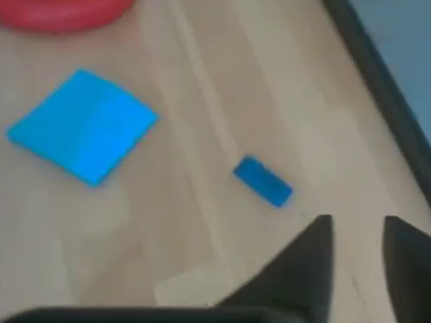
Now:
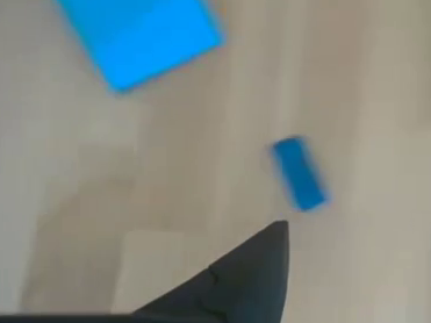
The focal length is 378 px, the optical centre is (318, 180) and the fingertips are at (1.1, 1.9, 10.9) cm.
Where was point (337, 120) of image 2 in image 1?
[271, 132]
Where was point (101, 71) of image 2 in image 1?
[75, 175]
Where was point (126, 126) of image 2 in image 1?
[112, 208]
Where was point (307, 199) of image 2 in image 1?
[277, 198]
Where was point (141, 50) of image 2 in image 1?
[99, 147]
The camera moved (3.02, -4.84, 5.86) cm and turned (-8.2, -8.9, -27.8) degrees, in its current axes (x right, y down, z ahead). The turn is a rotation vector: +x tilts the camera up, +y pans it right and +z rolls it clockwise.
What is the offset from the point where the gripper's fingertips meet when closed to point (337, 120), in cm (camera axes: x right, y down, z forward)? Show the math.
Same point in image 1: (271, 132)
Lens distortion: small
Without the rotation = (271, 132) rotated by (8.2, 8.9, 27.8) degrees = (369, 75)
Disparity in y = 75 − 120 = -45 px
Pixels from centre = 75 − 180 = -105 px
Depth = (focal length × move down − pixels from centre × move ahead) / disparity = (378 × (-4.84) − (-105) × 5.86) / (-45) = (-1829.52 − (-615.3)) / (-45) = -1214.22 / (-45) = 27.0 cm
Right of the camera = (x − centre x) × depth / focal length = (337 − 318) × 27.0 / 378 = 1.4 cm
Down from the camera = (y − centre y) × depth / focal length = (120 − 180) × 27.0 / 378 = -4.3 cm
Offset = (right, down, depth) − fingertips = (1.4, -4.3, 27.0) − (1.1, 1.9, 10.9) = (0.3, -6.2, 16.1) cm
Between the fingers? no
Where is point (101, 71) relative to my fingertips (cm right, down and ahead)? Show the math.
Same point in image 1: (75, 175)
Lens distortion: small
Without the rotation = (75, 175) rotated by (8.2, 8.9, 27.8) degrees = (184, 30)
Disparity in x = 184 − 101 = 83 px
Pixels from centre = 184 − 318 = -134 px
Depth = (focal length × move right − pixels from centre × move ahead) / disparity = (378 × 3.02 − (-134) × 5.86) / 83 = (1141.56 − (-785.24)) / 83 = 1926.8 / 83 = 23.2 cm
Right of the camera ≈ -13.5 cm
Down from the camera ≈ -6.8 cm
Offset = (right, down, depth) − fingertips = (-13.5, -6.8, 23.2) − (1.1, 1.9, 10.9) = (-14.6, -8.7, 12.3) cm
Between the fingers? no
